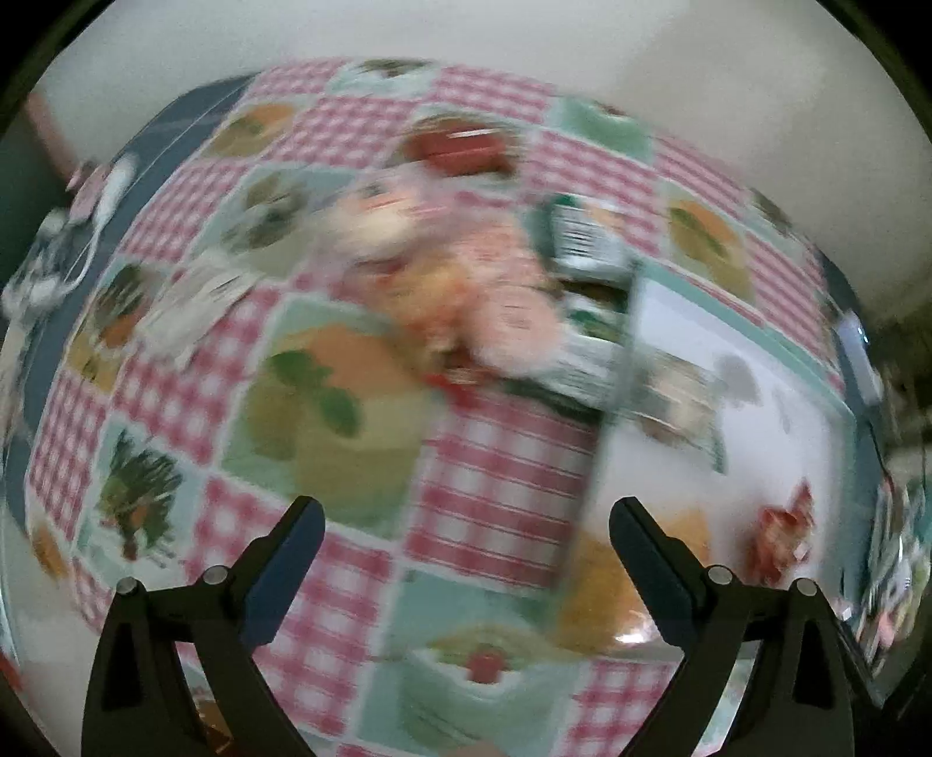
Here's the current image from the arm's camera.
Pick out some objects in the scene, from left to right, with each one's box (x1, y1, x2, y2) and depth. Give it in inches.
- white plastic wrapper: [135, 250, 261, 370]; 7.2 in
- clear plastic packet: [319, 164, 453, 263]; 7.1 in
- clear plastic bag: [352, 246, 477, 378]; 6.9 in
- clear plastic packet: [400, 114, 521, 176]; 8.9 in
- clear plastic bag: [449, 210, 552, 289]; 7.3 in
- clear plastic packet: [548, 194, 636, 285]; 8.0 in
- clear plastic packet: [551, 503, 710, 655]; 4.9 in
- clear plastic packet: [627, 348, 725, 472]; 7.1 in

